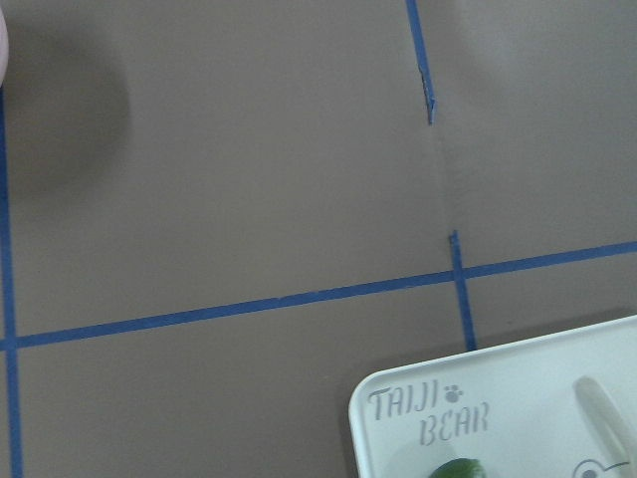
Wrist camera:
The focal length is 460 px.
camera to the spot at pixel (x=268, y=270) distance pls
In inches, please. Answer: That's 16.3 inches.
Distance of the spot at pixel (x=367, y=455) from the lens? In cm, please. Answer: Approximately 39.0 centimeters.
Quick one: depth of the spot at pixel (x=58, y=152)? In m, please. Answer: 0.414 meters from the camera.
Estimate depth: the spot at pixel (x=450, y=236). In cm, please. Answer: I'd estimate 42.7 centimeters.
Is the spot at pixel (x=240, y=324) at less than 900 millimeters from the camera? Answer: yep
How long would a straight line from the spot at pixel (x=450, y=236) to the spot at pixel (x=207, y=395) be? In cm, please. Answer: I'd say 25.8 centimeters.
